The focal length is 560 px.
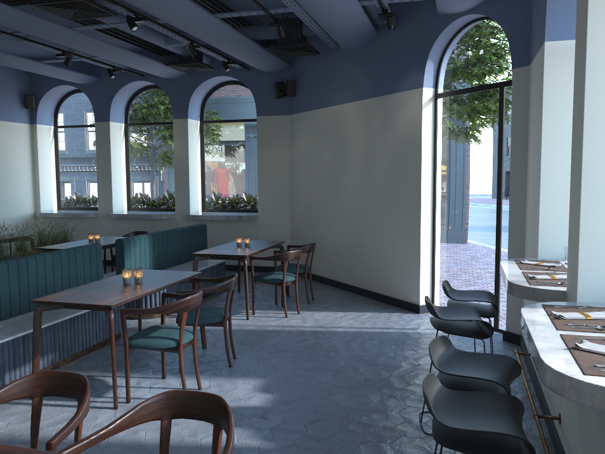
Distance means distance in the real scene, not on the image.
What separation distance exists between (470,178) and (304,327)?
247 centimetres

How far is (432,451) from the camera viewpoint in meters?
3.41

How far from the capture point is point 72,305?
4101mm

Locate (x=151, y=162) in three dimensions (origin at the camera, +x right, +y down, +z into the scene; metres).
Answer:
(-2.88, -1.23, 10.78)

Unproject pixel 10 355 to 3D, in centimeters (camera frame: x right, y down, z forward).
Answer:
(-226, 99, 436)

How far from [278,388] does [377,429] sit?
3.25ft

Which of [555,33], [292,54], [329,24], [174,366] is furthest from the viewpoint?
[292,54]

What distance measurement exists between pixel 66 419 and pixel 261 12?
4.57 meters

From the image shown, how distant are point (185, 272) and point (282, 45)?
147 inches

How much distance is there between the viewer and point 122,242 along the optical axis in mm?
6502

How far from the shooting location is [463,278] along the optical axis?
641 centimetres

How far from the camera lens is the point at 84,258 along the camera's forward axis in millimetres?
5826

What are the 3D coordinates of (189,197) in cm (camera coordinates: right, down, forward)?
(-203, -53, 1007)

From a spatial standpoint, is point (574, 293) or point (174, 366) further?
point (174, 366)

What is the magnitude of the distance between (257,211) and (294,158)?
142cm

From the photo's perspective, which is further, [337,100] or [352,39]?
[337,100]

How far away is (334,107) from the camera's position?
8218 mm

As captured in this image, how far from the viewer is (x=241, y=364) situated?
4997 millimetres

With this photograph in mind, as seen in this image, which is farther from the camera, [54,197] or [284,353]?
[54,197]

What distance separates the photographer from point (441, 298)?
675 centimetres

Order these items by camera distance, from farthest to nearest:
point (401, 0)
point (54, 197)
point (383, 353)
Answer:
point (54, 197), point (401, 0), point (383, 353)

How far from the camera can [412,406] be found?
406cm

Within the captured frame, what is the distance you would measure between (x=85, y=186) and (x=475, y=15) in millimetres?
8257
